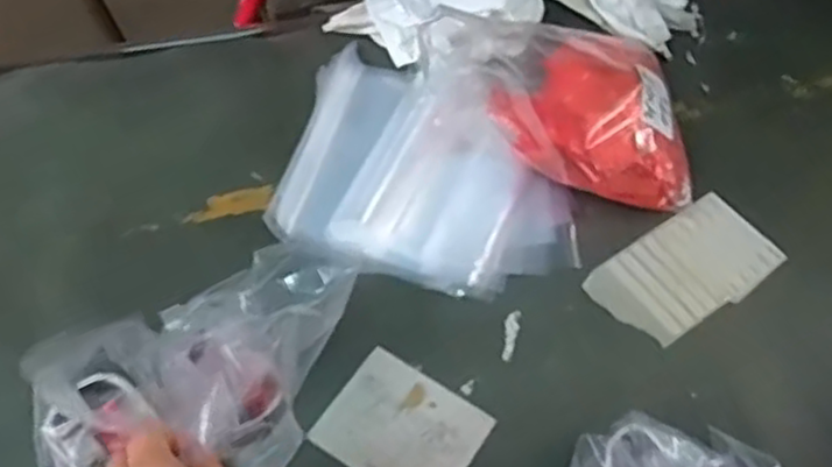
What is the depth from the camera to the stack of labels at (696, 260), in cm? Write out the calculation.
Opposite edges: (617, 320), (752, 226)
Real size across the line of sight ≈ 13.5 cm
Size in pixels = sqrt((752 - 617)^2 + (320 - 226)^2) = 165 px
Focal length ≈ 820 px
Distance from the camera = focal length * real size / size in pixels = 820 * 13.5 / 165 = 67.1 cm
